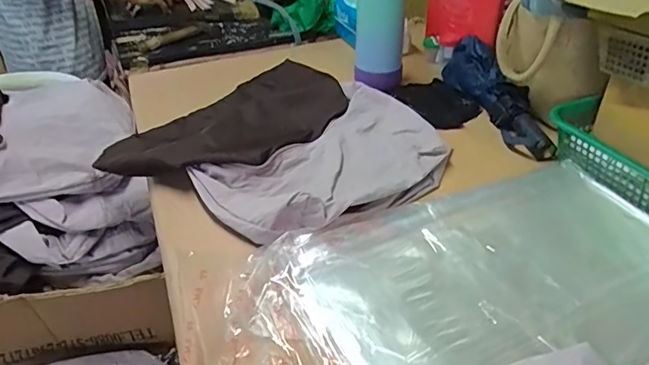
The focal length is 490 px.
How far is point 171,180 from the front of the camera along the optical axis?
707 millimetres

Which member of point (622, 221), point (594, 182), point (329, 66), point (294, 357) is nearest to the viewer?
point (294, 357)

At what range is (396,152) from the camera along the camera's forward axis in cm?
74.0

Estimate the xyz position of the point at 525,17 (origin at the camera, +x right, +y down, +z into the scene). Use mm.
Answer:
(327, -268, 796)

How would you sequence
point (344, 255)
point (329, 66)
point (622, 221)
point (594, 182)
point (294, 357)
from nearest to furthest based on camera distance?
1. point (294, 357)
2. point (344, 255)
3. point (622, 221)
4. point (594, 182)
5. point (329, 66)

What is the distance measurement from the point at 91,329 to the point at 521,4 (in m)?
0.883

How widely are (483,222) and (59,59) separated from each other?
1270mm

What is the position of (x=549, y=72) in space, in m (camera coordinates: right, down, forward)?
(0.355, -0.175, 0.773)

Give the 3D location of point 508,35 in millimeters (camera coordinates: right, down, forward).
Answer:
(309, -247, 823)

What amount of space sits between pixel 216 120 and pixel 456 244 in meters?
0.420

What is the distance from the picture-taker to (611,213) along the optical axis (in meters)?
0.611

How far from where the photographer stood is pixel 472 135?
33.04 inches

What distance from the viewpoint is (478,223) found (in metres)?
0.591

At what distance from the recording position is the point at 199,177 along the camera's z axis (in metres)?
0.671

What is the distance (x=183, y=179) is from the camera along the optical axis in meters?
0.702

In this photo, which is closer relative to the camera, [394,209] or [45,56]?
[394,209]

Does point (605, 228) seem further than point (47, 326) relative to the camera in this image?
No

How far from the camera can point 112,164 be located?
72.2 cm

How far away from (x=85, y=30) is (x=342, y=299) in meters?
1.288

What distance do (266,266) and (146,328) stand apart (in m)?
0.431

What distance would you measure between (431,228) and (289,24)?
983 mm

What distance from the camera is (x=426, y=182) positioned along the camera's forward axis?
27.05 inches
